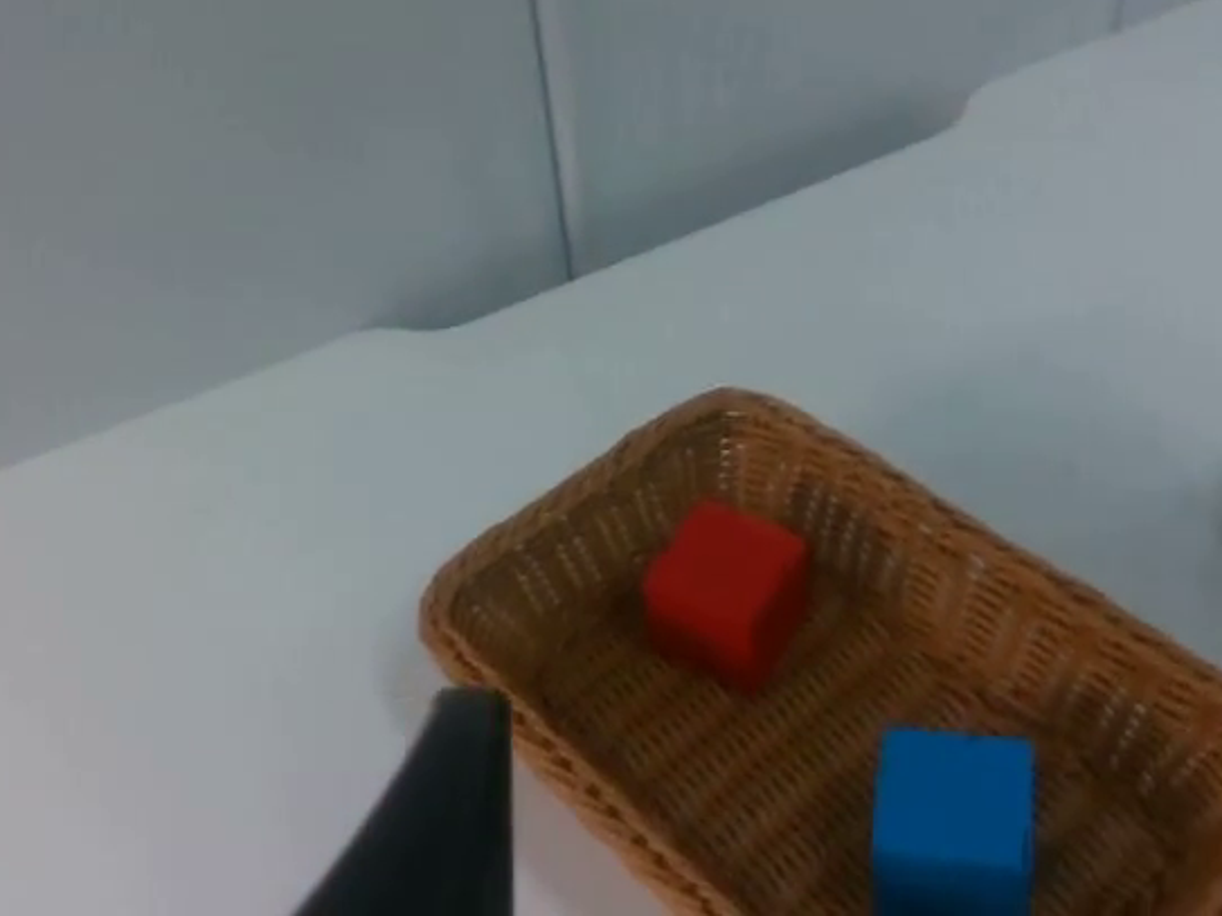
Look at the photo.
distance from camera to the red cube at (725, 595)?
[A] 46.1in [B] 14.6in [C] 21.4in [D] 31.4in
C

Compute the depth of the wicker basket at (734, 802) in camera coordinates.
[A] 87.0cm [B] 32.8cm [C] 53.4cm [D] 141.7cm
C

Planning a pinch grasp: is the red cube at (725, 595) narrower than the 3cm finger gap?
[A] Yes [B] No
B

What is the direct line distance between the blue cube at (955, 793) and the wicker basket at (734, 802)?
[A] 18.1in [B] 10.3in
A

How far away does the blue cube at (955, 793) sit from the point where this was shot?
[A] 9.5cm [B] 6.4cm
A

